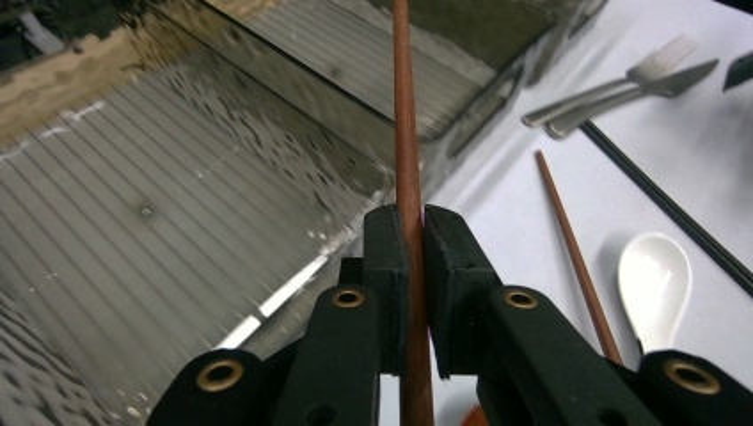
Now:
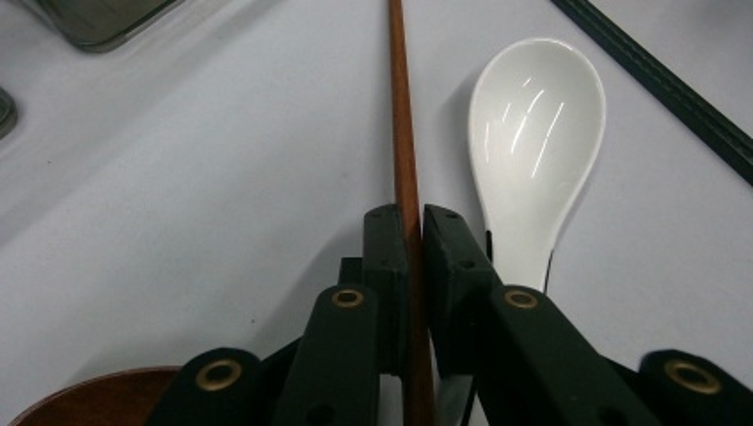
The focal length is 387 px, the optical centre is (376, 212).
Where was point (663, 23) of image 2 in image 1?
[711, 208]
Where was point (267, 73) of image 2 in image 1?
[496, 233]
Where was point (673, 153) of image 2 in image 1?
[726, 293]
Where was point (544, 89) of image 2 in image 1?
[657, 259]
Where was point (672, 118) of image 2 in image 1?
[723, 270]
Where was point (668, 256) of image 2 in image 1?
[730, 355]
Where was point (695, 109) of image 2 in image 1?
[736, 267]
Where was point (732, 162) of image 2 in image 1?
out of view
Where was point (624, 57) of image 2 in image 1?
[691, 231]
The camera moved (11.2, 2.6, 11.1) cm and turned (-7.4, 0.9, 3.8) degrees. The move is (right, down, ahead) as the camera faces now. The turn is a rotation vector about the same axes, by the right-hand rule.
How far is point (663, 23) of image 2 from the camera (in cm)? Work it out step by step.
In image 1: (711, 208)
Lens distortion: small
Corrected for the turn = (711, 208) rotated by (7.4, -0.9, -3.8) degrees = (702, 136)
Parallax in y = 136 − 23 = 113 px
Pixels from centre = 136 − 212 = -76 px
Depth = (focal length × move down − pixels from centre × move ahead) / parallax = (387 × 2.6 − (-76) × 11.1) / 113 = (1006.2 − (-843.6)) / 113 = 1849.8 / 113 = 16.4 cm
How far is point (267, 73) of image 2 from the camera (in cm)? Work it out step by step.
In image 1: (496, 233)
Lens distortion: small
Corrected for the turn = (496, 233) rotated by (7.4, -0.9, -3.8) degrees = (489, 175)
Parallax in x = 489 − 267 = 222 px
Pixels from centre = 489 − 376 = 113 px
Depth = (focal length × move right − pixels from centre × move ahead) / parallax = (387 × 11.2 − 113 × 11.1) / 222 = (4334.4 − 1254.3) / 222 = 3080.1 / 222 = 13.9 cm
